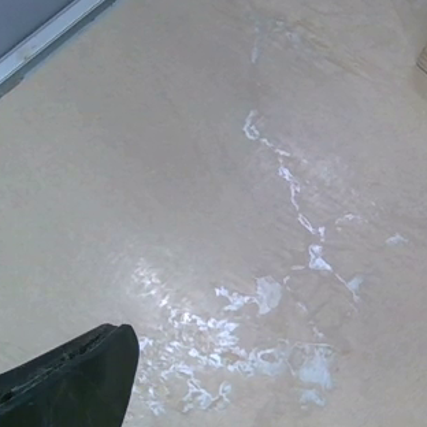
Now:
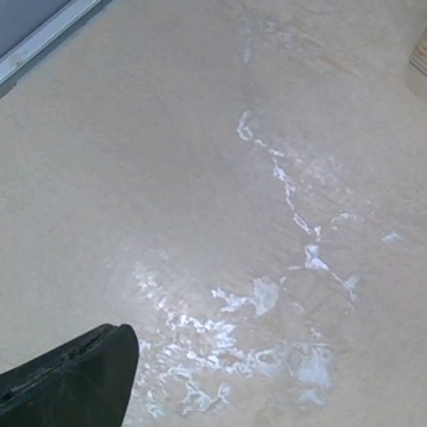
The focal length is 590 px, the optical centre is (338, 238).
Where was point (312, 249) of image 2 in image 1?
[316, 250]
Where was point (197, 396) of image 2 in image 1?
[198, 394]
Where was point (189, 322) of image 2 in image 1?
[192, 320]
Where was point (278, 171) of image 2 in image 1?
[283, 171]
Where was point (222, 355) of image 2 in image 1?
[224, 353]
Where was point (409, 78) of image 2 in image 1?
[416, 81]
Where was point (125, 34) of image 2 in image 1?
[133, 31]
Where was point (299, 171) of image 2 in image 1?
[304, 171]
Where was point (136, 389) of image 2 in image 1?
[137, 386]
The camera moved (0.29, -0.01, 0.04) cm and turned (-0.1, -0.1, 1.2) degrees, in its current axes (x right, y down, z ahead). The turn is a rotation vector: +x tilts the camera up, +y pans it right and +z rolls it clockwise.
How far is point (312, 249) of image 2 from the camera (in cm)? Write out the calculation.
Same point in image 1: (316, 250)
Lens distortion: small
Without the rotation = (316, 250) rotated by (0.1, 0.1, -1.2) degrees = (317, 249)
Shift in x = 317 - 312 = 5 px, too small to triangulate
Estimated depth ≈ 33.6 cm
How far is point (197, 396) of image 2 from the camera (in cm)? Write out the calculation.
Same point in image 1: (198, 394)
Lens distortion: small
Without the rotation = (198, 394) rotated by (0.1, 0.1, -1.2) degrees = (202, 396)
Shift in x = 202 - 197 = 5 px, too small to triangulate
Estimated depth ≈ 30.7 cm
